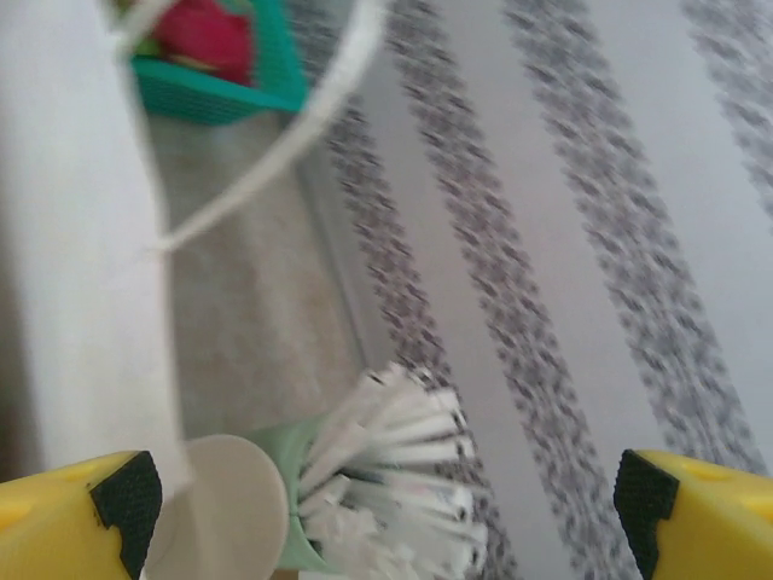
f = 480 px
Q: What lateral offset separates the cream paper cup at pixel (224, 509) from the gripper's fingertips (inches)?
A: Left 3.9 inches.
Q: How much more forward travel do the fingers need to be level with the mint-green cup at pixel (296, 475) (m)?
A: 0.148 meters.
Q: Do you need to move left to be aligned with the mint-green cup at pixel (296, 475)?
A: Yes.
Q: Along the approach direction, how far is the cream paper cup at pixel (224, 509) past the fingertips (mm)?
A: 135 millimeters.
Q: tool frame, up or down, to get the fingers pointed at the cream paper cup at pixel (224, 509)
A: Down.
